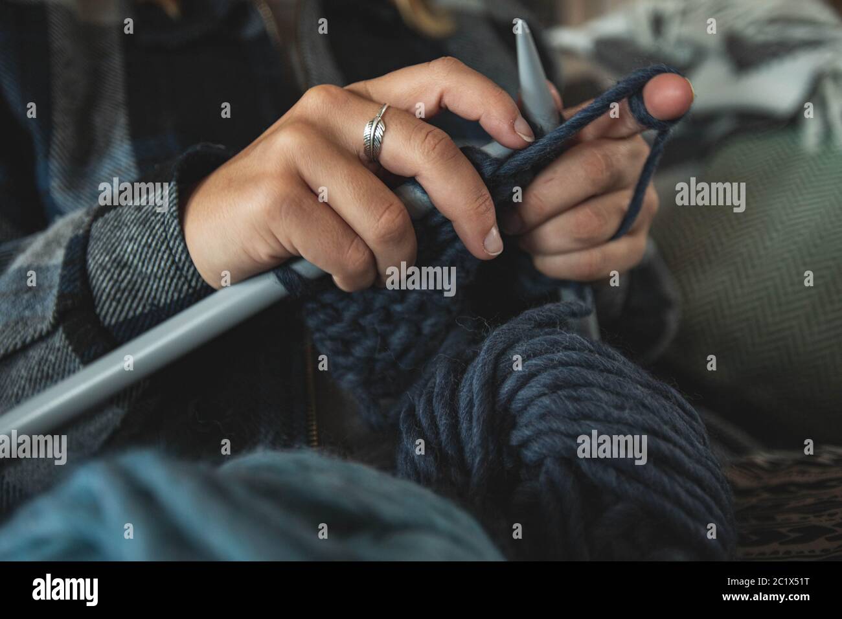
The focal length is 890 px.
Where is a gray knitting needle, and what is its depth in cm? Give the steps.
Pixel: (542, 125)
Opposite edges: (522, 19), (590, 338)
Size in pixels = sqrt((590 - 522)^2 + (338 - 19)^2) = 326 px
Real size: about 12.9 cm
Depth = focal length * real size / size in pixels = 890 * 12.9 / 326 = 35.2 cm
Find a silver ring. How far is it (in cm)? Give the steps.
Pixel: (374, 136)
Opposite edges: (369, 160), (383, 103)
Size in pixels = sqrt((383 - 369)^2 + (160 - 103)^2) = 59 px
Real size: about 2.3 cm
Depth = focal length * real size / size in pixels = 890 * 2.3 / 59 = 34.7 cm
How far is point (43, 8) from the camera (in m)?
0.498
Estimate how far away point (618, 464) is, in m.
0.306
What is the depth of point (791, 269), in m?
0.505
